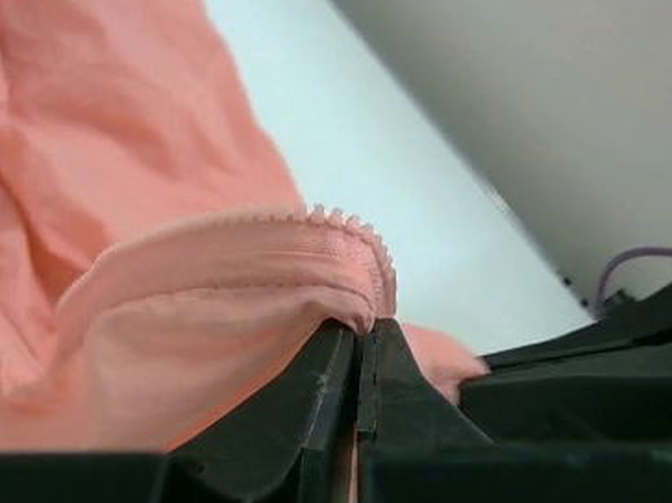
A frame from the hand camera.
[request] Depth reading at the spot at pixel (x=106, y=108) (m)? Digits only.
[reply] 0.454
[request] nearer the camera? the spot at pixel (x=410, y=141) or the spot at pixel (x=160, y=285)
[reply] spot at pixel (x=160, y=285)
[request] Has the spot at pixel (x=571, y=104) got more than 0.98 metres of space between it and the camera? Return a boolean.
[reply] false
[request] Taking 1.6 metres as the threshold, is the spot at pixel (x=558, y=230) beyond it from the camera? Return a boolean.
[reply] false
